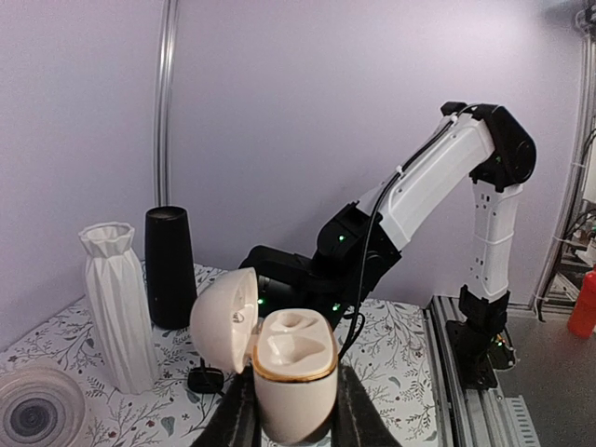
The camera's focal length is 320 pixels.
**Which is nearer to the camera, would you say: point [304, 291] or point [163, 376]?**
Point [304, 291], by the look of it.

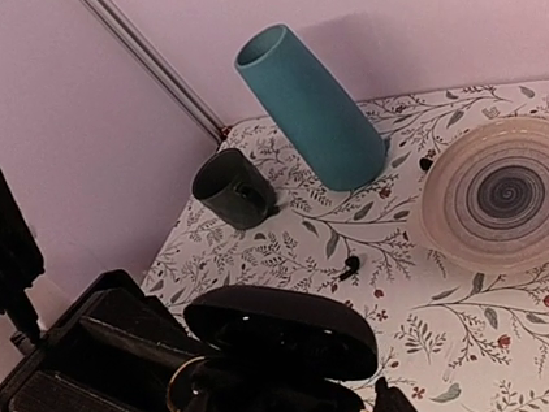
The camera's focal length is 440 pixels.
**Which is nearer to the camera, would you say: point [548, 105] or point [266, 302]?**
Point [266, 302], by the look of it.

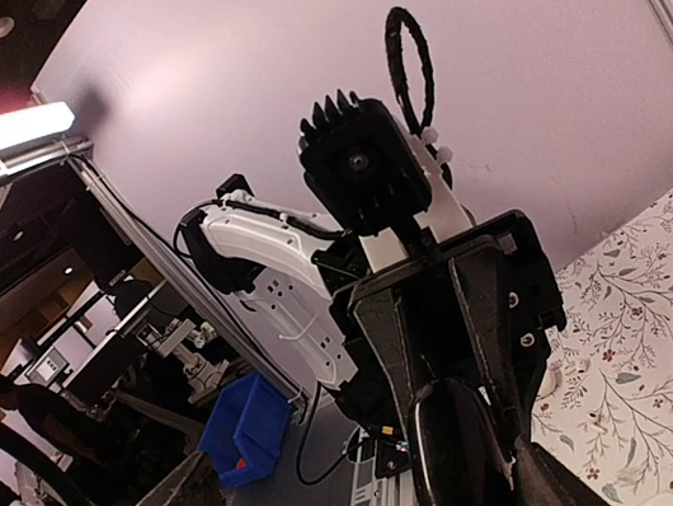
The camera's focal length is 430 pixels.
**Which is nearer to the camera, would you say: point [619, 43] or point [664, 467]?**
Point [664, 467], by the look of it.

